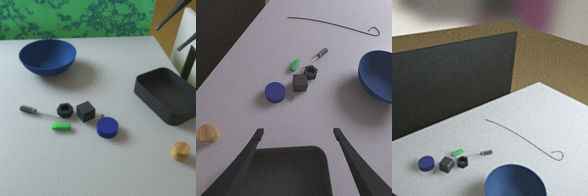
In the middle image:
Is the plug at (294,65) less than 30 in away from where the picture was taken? Yes
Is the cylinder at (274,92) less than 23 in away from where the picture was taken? Yes
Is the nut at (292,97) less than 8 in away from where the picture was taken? No
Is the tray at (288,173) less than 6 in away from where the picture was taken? No
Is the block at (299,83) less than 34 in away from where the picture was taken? Yes
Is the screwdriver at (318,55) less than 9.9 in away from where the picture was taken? No
